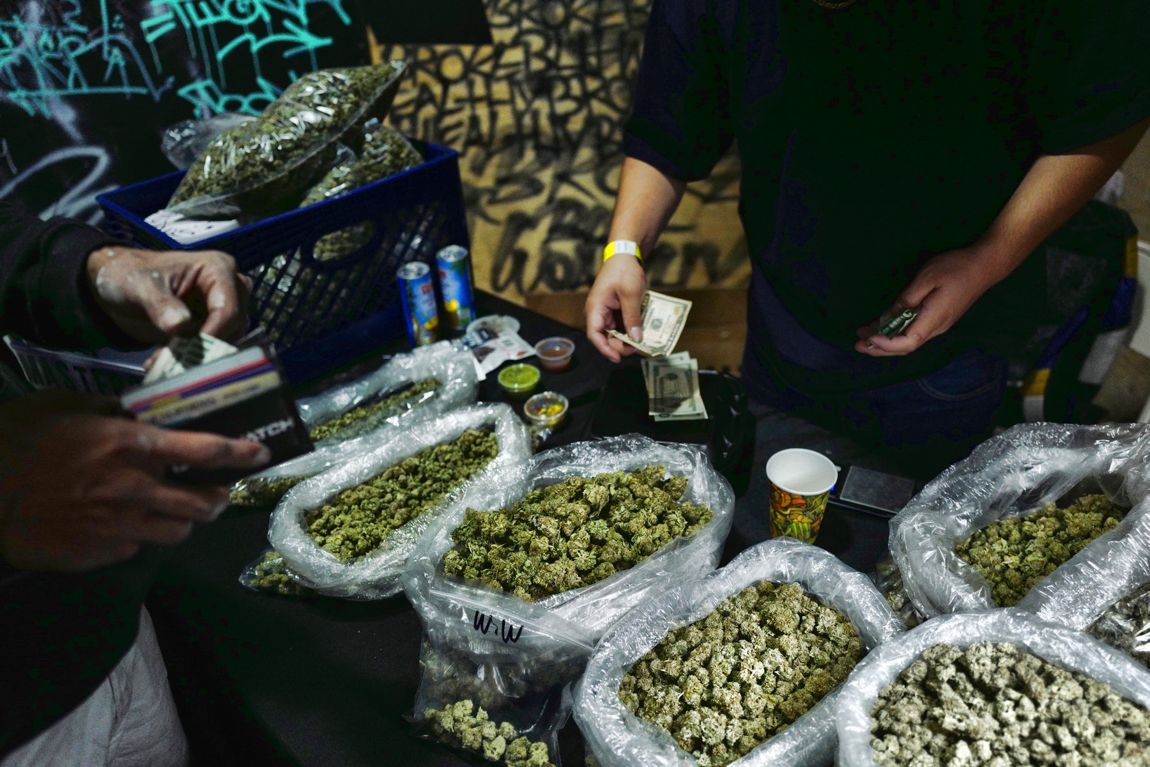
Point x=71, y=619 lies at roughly 510 millimeters from the camera.
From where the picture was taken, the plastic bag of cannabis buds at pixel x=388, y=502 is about 829 millimeters away.
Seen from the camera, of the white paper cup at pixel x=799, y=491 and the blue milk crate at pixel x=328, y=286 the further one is the blue milk crate.
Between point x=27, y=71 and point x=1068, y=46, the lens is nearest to point x=1068, y=46.
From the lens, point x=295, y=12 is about 1310 millimeters away.
